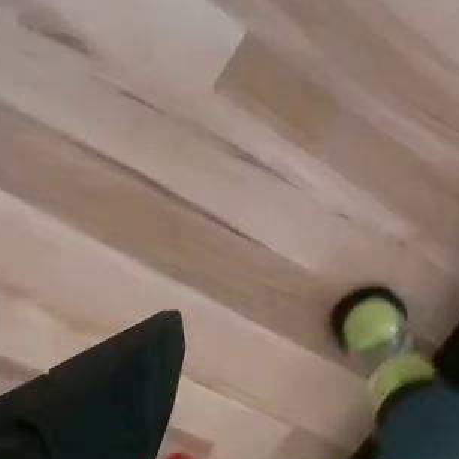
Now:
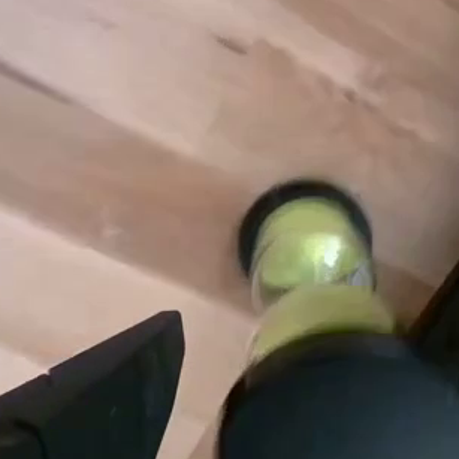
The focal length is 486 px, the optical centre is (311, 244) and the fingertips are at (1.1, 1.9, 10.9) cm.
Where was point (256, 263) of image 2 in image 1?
[347, 335]
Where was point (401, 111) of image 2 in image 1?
[429, 252]
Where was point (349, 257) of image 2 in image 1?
[402, 335]
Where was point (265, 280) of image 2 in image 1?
[358, 347]
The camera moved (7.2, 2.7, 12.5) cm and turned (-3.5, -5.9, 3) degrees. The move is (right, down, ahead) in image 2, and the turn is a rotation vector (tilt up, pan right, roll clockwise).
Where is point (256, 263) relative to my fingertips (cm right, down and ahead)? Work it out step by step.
Same point in image 1: (347, 335)
Lens distortion: small
With the camera's turn undone = (347, 335) rotated by (3.5, 5.9, -3) degrees = (401, 302)
Shift in x = 401 - 256 = 145 px
Pixels from centre = 401 - 311 = 90 px
Depth = (focal length · move right - pixels from centre · move ahead) / shift = (486 · 7.2 - 90 · 12.5) / 145 = (3499.2 - 1125) / 145 = 2374.2 / 145 = 16.4 cm
Right of the camera = (x - centre x) · depth / focal length = (256 - 311) · 16.4 / 486 = -1.9 cm
Down from the camera = (y - centre y) · depth / focal length = (263 - 244) · 16.4 / 486 = 0.6 cm
From the fingertips = (right, down, depth) - fingertips = (-1.9, 0.6, 16.4) - (1.1, 1.9, 10.9) = (-3.0, -1.3, 5.5) cm
Would the fingertips close on that exact spot? no
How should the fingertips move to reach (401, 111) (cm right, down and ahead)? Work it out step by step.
Same point in image 1: (429, 252)
Lens distortion: small
With the camera's turn undone = (429, 252) rotated by (3.5, 5.9, -3) degrees = (483, 214)
Shift in y = 214 - 111 = 103 px
Pixels from centre = 214 - 244 = -30 px
Depth = (focal length · move down - pixels from centre · move ahead) / shift = (486 · 2.7 - (-30) · 12.5) / 103 = (1312.2 - (-375)) / 103 = 1687.2 / 103 = 16.4 cm
Right of the camera = (x - centre x) · depth / focal length = (401 - 311) · 16.4 / 486 = 3.0 cm
Down from the camera = (y - centre y) · depth / focal length = (111 - 244) · 16.4 / 486 = -4.5 cm
From the fingertips = (right, down, depth) - fingertips = (3.0, -4.5, 16.4) - (1.1, 1.9, 10.9) = (1.9, -6.4, 5.5) cm
Would the fingertips close on that exact spot? no
